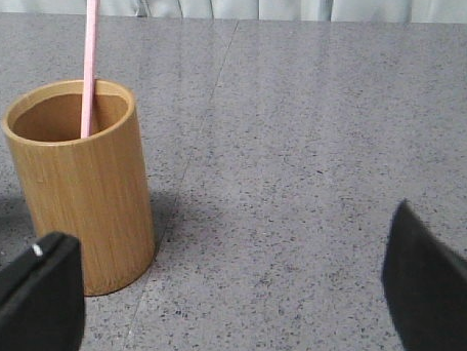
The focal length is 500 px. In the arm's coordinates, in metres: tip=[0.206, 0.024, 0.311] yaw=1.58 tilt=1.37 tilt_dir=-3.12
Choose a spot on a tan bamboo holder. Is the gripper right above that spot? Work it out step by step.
Tan bamboo holder: at (85, 190)
Going straight down, the gripper lands: below the image
Gap right in the image ≈ -0.093 m
Gap up in the image ≈ 0.157 m
Image right, in the arm's axes = (cos(yaw), sin(yaw)) = (cos(1.58), sin(1.58)) = (-0.009, 1.000)
Image up, in the arm's axes = (-sin(yaw), cos(yaw)) = (-1.000, -0.009)
Move = gap right × image right + gap up × image up = -0.093 × (-0.009, 1.000) + 0.157 × (-1.000, -0.009) = (-0.156, -0.094) m
Target = tip + move = (0.206, 0.024) + (-0.156, -0.094) = (0.050, -0.070) m
Length of the move = √((-0.156)² + (-0.094)²) = 0.182 m
Lined up (within 0.02 m)? 0.182 ≥ 0.02, so no
